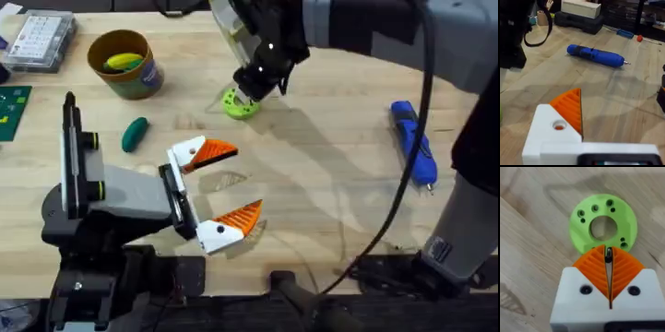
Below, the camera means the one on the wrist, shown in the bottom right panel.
Of the point at 532,254 and the point at 570,182, which sits deeper in the scene? Return JSON. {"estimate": "point at 532,254"}
Estimate depth: the point at 509,323. I need it in metres. Return JSON. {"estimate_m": 0.302}
So which is further, the point at 597,206 or the point at 563,265? Return JSON. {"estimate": "point at 563,265"}
At what distance from the camera does the lime-green disc near 603,223 appear (metres)? Return JSON. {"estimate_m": 0.228}
If you measured straight from the lime-green disc near 603,223 to the point at 532,254 with a ruler, what would you get (metres)? Return JSON. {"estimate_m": 0.113}
Tell me if the point at 505,220 is beyond 0.1 m from the camera. Return JSON. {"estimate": true}
At what distance from the camera does the point at 541,209 appear (metres)? Return JSON. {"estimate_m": 0.235}
